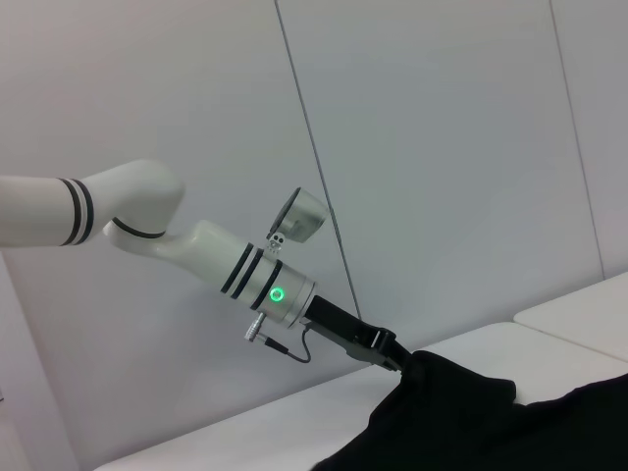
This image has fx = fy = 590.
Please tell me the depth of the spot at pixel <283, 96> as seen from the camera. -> 75.3 cm.
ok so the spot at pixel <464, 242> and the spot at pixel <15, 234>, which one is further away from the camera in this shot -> The spot at pixel <464, 242>.
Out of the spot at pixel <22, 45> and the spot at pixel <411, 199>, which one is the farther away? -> The spot at pixel <411, 199>.
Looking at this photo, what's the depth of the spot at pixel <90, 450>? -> 74.5 cm.
